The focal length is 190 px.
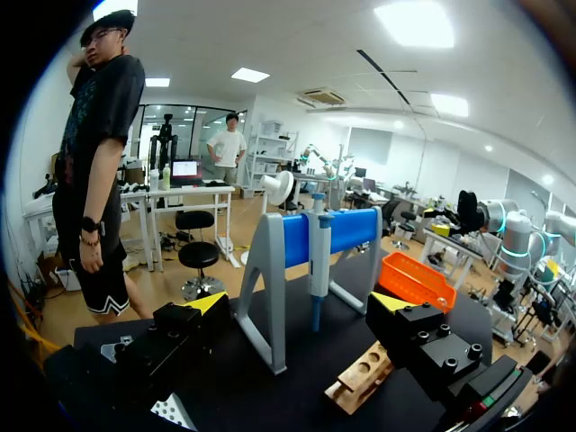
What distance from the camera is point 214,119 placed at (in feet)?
15.343

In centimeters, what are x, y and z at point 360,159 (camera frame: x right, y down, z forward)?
(208.2, -215.5, 578.7)

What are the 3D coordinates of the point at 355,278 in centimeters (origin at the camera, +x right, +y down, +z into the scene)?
(20.0, 18.1, 61.1)

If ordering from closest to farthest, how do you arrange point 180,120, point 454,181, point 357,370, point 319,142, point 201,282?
point 357,370
point 201,282
point 454,181
point 180,120
point 319,142

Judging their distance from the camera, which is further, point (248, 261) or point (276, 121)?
point (276, 121)

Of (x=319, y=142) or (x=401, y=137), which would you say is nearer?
(x=401, y=137)

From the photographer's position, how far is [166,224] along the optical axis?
235.5 cm

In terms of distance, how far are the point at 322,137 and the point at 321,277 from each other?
236.35 inches

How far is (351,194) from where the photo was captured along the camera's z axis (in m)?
2.618

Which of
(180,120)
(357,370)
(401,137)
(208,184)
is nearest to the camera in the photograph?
(357,370)

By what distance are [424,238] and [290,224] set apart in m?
4.032

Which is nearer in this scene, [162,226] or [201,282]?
[201,282]

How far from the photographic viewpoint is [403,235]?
3.257 meters

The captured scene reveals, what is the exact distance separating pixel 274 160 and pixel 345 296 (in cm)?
477.1

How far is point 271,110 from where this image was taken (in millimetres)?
4278

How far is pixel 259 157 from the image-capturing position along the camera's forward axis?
423.7 centimetres

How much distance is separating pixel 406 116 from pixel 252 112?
11.736 ft

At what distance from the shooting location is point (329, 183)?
301.5 cm

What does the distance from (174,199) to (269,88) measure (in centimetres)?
309.5

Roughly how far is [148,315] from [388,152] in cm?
622.7

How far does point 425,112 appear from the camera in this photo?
2.633 m

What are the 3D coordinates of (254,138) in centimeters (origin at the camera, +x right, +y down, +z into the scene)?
(-106.6, -217.5, 433.7)

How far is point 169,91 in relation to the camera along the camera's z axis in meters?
3.148
